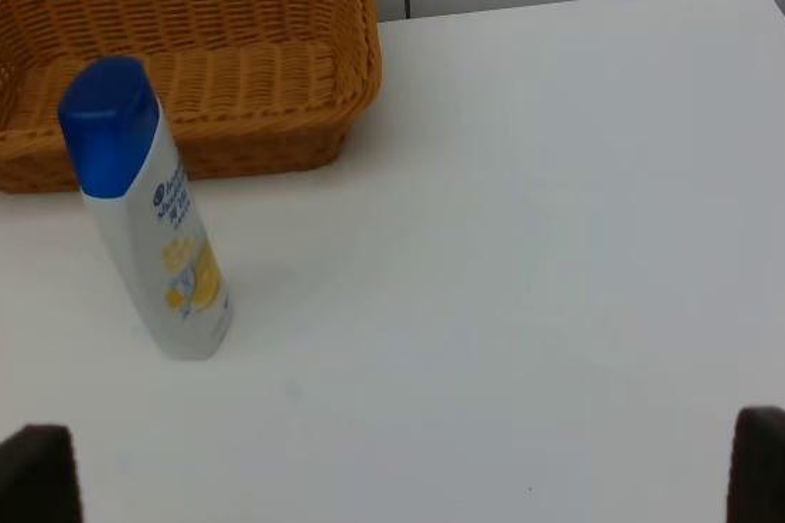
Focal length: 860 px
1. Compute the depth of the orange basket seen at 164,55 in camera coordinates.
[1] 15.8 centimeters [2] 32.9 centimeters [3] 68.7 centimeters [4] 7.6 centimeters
3
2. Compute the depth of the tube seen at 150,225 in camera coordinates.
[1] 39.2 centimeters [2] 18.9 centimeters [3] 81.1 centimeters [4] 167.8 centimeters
1
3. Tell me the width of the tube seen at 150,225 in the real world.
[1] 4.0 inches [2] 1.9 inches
2
